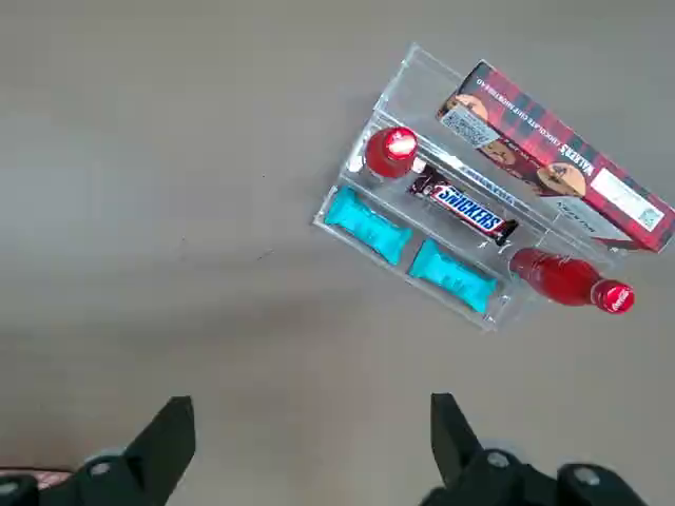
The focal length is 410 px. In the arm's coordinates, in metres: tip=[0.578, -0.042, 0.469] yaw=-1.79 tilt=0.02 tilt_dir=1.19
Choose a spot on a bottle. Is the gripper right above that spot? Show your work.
Bottle: at (571, 281)
Spot straight below the gripper: (341, 256)
Offset right in the picture ≈ 0.235 m
Offset up in the picture ≈ -0.002 m
Picture right, in the arm's axes = (cos(yaw), sin(yaw)) = (cos(-1.79), sin(-1.79)) = (-0.217, -0.976)
Picture up, in the arm's axes = (-sin(yaw), cos(yaw)) = (0.976, -0.217)
Move = offset right · picture right + offset up · picture up = 0.235 · (-0.217, -0.976) + (-0.002) · (0.976, -0.217) = (-0.053, -0.229) m
Goal = tip + move = (0.578, -0.042) + (-0.053, -0.229) = (0.525, -0.271) m
Distance to move = √((-0.053)² + (-0.229)²) = 0.235 m
Lined up (within 0.02 m)? 0.235 ≥ 0.02, so no
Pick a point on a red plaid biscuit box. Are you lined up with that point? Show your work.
Red plaid biscuit box: at (488, 111)
Spot straight below the gripper: (341, 256)
Offset right in the picture ≈ 0.136 m
Offset up in the picture ≈ 0.157 m
Picture right, in the arm's axes = (cos(yaw), sin(yaw)) = (cos(-1.79), sin(-1.79)) = (-0.217, -0.976)
Picture up, in the arm's axes = (-sin(yaw), cos(yaw)) = (0.976, -0.217)
Move = offset right · picture right + offset up · picture up = 0.136 · (-0.217, -0.976) + 0.157 · (0.976, -0.217) = (0.124, -0.167) m
Goal = tip + move = (0.578, -0.042) + (0.124, -0.167) = (0.702, -0.209) m
Distance to move = √(0.124² + (-0.167)²) = 0.208 m
Lined up (within 0.02 m)? 0.208 ≥ 0.02, so no
